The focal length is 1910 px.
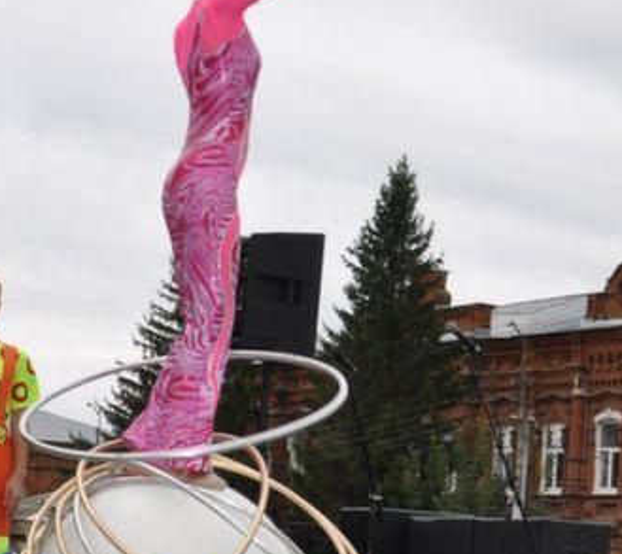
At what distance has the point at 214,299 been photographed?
327 inches

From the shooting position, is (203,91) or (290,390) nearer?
(203,91)

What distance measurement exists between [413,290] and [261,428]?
53.9 m

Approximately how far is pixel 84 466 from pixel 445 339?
58.8m

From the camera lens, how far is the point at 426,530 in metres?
15.5

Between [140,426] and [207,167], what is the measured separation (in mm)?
1149

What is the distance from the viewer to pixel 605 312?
63996mm

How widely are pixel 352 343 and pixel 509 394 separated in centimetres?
638

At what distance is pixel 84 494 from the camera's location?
787 cm

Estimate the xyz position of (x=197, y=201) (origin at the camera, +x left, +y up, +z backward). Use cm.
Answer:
(49, 33, -827)

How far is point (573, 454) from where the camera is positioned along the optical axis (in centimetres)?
6295

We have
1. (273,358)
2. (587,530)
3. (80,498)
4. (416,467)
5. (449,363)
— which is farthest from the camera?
(449,363)

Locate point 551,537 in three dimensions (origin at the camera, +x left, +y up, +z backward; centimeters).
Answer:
(-184, -200, -1458)

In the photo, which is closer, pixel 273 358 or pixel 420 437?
pixel 273 358

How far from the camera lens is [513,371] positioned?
66.3 meters

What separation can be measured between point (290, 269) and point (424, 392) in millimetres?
50287

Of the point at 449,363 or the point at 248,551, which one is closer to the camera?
the point at 248,551

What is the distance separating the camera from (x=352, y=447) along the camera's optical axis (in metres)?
61.3

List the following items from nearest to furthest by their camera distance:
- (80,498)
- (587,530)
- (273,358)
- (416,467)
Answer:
(80,498) → (273,358) → (587,530) → (416,467)

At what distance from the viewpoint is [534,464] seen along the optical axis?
64.1 m

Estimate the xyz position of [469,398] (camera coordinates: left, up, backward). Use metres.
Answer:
(-5.49, -4.18, -65.93)

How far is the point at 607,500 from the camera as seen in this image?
202 feet

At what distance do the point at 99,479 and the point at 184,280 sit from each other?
96cm
